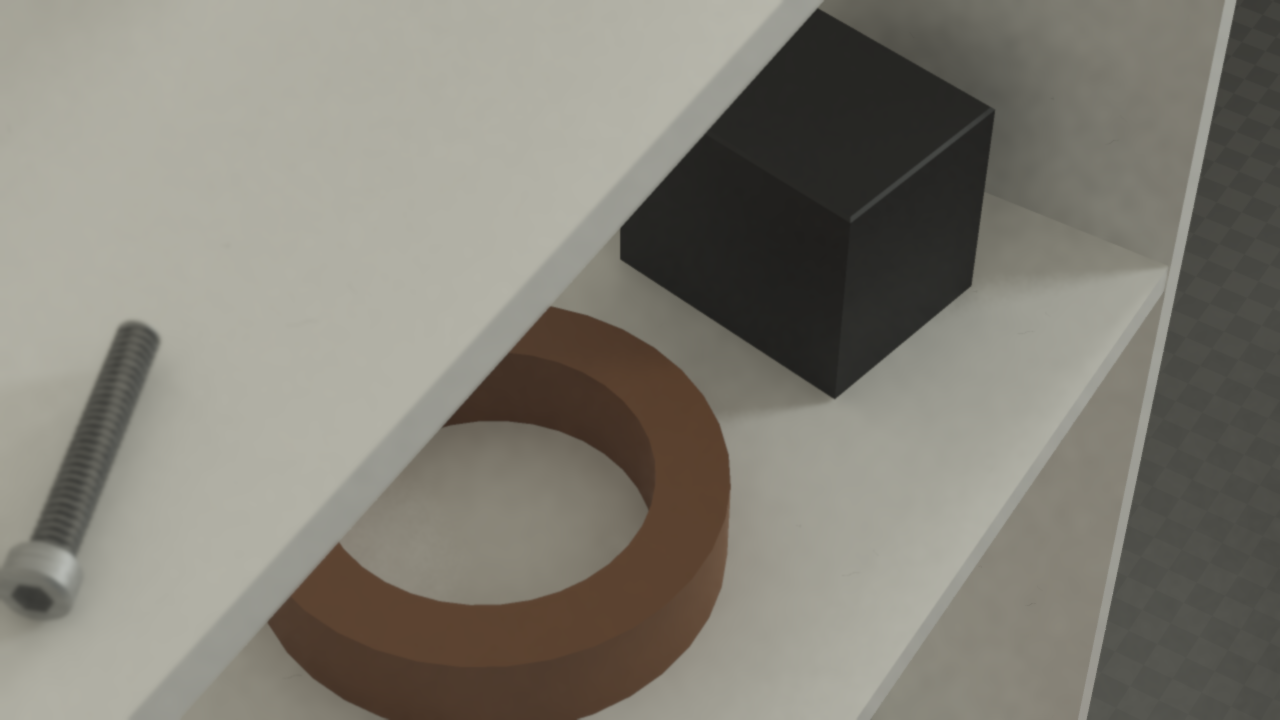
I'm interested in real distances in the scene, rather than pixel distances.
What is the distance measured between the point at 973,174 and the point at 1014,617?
0.206m

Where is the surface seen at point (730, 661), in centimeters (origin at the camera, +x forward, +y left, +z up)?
(63.3, -2.0, -6.7)

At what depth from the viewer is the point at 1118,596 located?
2031mm

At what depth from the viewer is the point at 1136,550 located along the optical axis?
6.763 ft

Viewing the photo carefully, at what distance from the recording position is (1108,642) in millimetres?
2002

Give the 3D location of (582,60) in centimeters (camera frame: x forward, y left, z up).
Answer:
(40.6, 0.8, 4.3)

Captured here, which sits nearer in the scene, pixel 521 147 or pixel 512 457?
pixel 521 147

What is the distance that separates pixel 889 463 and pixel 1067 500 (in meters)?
0.140

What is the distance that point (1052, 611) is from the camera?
834mm

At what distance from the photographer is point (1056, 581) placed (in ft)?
2.705

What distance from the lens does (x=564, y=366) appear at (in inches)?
26.09

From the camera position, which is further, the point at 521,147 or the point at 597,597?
the point at 597,597

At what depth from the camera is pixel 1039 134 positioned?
0.717 meters

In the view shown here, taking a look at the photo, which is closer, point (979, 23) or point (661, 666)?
point (661, 666)

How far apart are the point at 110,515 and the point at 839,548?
13.00 inches

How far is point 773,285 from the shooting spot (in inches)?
26.74

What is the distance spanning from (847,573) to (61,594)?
342 mm
